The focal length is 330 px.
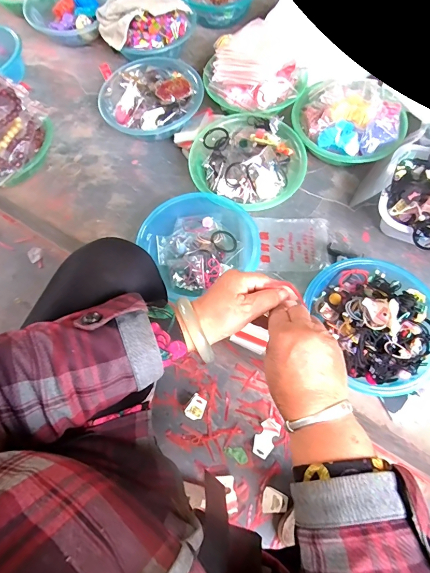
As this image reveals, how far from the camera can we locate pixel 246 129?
697 millimetres

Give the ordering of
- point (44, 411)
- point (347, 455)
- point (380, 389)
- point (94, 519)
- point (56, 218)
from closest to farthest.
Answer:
point (94, 519) → point (347, 455) → point (44, 411) → point (380, 389) → point (56, 218)

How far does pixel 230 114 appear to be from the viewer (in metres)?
0.723

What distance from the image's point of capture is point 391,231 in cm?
67.9

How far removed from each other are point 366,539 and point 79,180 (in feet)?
2.581

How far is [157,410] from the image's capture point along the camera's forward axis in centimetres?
75.7

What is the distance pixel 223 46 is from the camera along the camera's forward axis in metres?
0.709

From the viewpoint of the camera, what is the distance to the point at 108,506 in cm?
22.1

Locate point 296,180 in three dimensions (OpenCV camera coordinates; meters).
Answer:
(0.163, -0.215, 0.668)

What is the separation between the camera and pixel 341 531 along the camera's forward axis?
239 millimetres

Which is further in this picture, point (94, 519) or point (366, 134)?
point (366, 134)

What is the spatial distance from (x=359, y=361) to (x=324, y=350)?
11.04 inches

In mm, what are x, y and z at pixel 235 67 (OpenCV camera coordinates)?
(44, -462, 686)

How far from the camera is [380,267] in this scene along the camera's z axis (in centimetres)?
59.4

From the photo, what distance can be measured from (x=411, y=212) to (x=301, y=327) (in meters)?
0.434

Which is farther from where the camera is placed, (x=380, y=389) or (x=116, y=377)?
(x=380, y=389)

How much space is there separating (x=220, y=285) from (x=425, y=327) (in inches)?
15.73

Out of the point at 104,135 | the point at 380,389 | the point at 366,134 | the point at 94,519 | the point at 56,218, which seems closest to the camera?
the point at 94,519

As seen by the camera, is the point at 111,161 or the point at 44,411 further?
the point at 111,161

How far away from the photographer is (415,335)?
531 mm

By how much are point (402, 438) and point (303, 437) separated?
0.382 metres

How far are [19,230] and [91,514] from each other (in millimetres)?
946

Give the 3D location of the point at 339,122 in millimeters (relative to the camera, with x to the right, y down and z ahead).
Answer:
(254, -336, 670)
